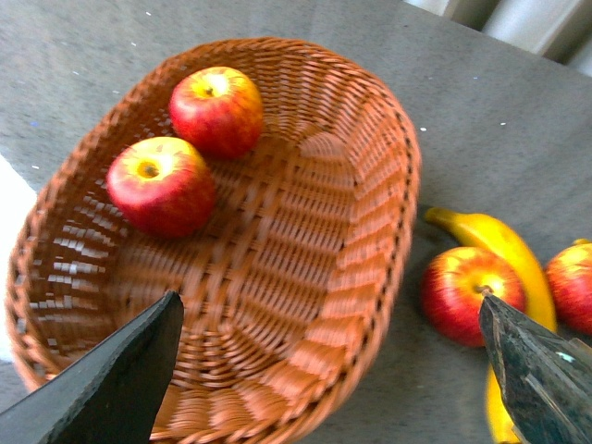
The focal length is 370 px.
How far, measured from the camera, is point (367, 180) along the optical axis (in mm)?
318

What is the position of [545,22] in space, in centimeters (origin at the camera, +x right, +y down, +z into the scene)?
(33.2, -27.1, 48.6)

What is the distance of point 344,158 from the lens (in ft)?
1.14

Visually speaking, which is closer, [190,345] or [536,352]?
[536,352]

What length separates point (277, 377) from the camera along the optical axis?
239 millimetres

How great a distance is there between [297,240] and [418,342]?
124mm

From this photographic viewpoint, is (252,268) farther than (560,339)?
Yes

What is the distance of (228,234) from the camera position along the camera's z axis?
0.965ft

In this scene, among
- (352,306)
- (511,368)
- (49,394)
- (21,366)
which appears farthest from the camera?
(352,306)

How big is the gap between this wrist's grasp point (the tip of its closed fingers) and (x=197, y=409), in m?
0.15

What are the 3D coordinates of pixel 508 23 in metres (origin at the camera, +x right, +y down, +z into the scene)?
(0.299, -0.285, 0.512)

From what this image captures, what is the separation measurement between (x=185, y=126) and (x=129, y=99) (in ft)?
0.18

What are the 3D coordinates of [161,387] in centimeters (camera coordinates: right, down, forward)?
(-3.2, 3.8, 8.8)

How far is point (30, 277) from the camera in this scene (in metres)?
0.21

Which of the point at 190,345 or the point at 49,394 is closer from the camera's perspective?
the point at 49,394

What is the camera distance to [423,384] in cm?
27.3

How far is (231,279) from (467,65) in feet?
1.36

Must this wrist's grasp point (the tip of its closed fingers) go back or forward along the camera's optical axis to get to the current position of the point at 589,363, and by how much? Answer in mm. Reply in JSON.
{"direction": "back", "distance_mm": 31}

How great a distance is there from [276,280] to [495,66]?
42.3cm

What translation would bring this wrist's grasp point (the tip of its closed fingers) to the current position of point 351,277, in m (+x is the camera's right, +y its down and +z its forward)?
(0.031, 0.015, 0.162)

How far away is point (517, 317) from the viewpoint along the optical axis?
8.7cm

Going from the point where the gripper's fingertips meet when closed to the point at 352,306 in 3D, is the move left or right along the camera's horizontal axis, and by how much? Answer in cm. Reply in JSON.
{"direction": "right", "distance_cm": 2.8}

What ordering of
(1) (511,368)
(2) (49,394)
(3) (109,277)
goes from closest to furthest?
(2) (49,394) < (1) (511,368) < (3) (109,277)

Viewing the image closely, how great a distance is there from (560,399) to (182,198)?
0.719ft

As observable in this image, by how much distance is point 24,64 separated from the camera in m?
0.39

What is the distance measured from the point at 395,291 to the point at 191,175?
0.501 feet

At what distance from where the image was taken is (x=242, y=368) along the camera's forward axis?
0.821 ft
